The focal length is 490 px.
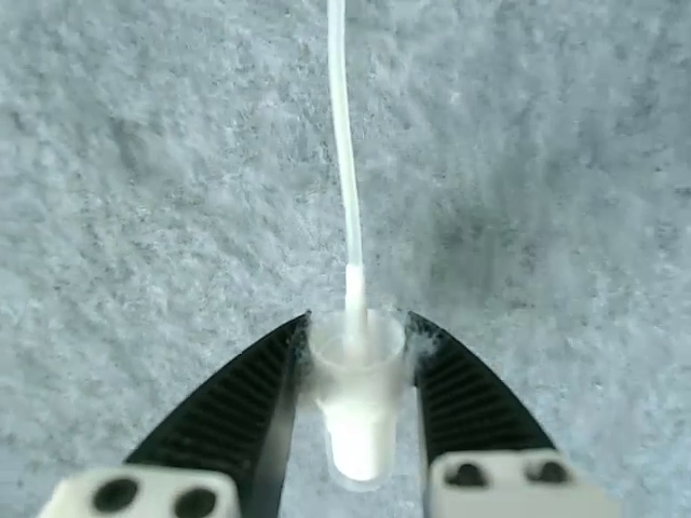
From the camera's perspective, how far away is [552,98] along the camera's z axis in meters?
0.134

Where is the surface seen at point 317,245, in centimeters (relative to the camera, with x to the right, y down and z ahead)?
(-0.9, -0.4, 14.8)

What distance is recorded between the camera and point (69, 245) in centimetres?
14.5

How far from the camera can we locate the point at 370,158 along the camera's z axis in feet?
0.451

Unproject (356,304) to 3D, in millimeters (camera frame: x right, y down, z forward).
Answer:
(3, 11, 116)

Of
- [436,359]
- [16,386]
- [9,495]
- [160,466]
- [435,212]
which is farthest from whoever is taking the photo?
[9,495]

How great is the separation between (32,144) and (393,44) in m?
0.100

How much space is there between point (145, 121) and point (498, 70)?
9.5 centimetres

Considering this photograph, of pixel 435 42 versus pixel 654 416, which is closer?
pixel 435 42

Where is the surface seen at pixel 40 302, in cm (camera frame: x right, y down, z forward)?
(-9.6, 1.4, 15.3)

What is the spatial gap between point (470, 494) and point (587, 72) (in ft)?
0.373

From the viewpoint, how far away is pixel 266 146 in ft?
0.443

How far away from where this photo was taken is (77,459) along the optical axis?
18.3 centimetres

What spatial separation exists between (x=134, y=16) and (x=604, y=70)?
12.2 cm

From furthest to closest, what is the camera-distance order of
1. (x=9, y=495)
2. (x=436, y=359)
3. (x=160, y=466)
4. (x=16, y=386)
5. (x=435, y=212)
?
(x=9, y=495) → (x=16, y=386) → (x=435, y=212) → (x=436, y=359) → (x=160, y=466)

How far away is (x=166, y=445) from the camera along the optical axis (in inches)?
3.34

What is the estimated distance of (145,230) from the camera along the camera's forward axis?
0.471ft

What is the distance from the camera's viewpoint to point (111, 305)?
15.4 cm

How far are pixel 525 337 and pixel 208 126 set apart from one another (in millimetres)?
121

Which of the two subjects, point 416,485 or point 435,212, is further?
point 416,485

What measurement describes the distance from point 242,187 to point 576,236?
10.2 centimetres

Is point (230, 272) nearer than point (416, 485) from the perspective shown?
Yes

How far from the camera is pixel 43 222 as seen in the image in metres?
0.142
